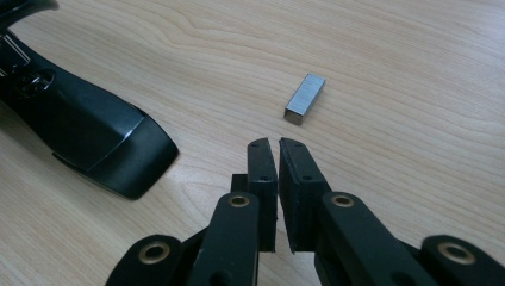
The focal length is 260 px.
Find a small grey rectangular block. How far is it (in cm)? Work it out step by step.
Pixel: (309, 89)
Edges: (295, 93), (313, 103)
Apparent size = sqrt((313 - 295)^2 + (103 - 93)^2) = 21 px
Real size: about 1.3 cm
Depth = focal length * real size / apparent size = 260 * 1.3 / 21 = 16.1 cm
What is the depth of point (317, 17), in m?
0.221
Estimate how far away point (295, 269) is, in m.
0.120
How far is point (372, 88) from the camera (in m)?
0.177
